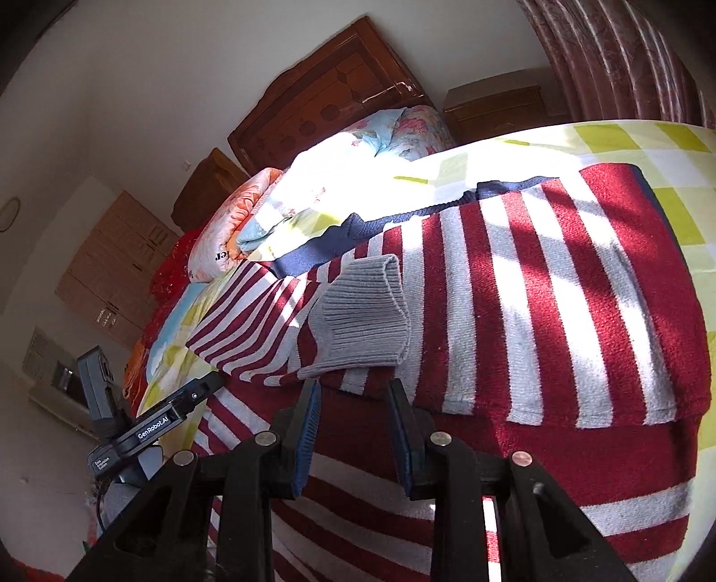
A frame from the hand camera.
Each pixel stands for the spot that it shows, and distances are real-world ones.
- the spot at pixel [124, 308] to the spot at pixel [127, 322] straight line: 210 millimetres
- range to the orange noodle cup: Not in this picture
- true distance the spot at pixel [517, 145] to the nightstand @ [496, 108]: 997 millimetres
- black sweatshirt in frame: False
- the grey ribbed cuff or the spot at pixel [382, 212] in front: The grey ribbed cuff
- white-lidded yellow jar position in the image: No white-lidded yellow jar visible
